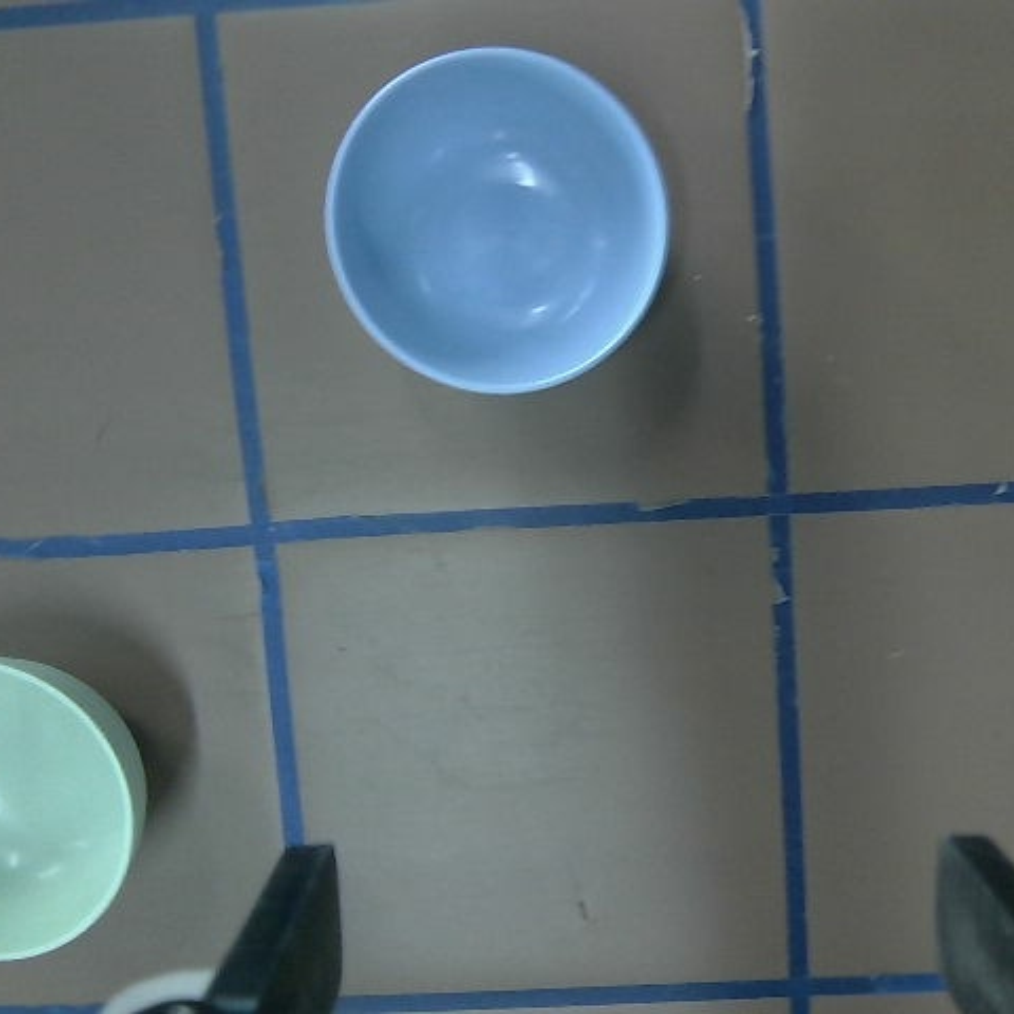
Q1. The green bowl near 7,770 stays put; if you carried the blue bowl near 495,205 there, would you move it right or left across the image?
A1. left

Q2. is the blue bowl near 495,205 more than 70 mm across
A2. yes

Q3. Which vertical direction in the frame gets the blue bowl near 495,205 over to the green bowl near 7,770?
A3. down

